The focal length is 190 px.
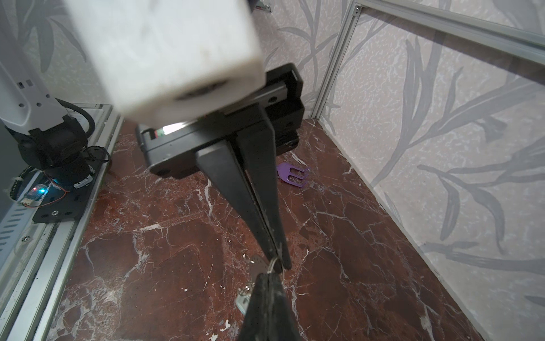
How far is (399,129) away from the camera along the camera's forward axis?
1.758 feet

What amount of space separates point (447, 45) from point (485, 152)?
0.231m

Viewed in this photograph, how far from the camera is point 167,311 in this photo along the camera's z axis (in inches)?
12.13

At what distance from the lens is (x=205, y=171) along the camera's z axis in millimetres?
105

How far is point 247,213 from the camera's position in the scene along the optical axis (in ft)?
0.354

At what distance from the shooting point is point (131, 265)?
34.2 centimetres

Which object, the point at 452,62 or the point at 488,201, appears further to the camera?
the point at 452,62

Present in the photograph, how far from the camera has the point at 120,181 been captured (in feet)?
1.488

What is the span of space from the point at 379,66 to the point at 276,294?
0.698 metres

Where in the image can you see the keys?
[245,296]

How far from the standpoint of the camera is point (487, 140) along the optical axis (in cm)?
37.4

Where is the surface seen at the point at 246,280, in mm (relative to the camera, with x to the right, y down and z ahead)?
(-35, 190, 358)

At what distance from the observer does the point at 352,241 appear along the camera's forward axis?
17.91 inches

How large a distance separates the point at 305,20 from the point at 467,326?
0.834 metres

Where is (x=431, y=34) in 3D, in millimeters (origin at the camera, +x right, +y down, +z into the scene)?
(389, -302, 447)

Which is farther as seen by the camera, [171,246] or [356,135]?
[356,135]

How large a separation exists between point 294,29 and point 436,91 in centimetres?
44.6

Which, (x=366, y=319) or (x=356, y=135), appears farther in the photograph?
(x=356, y=135)
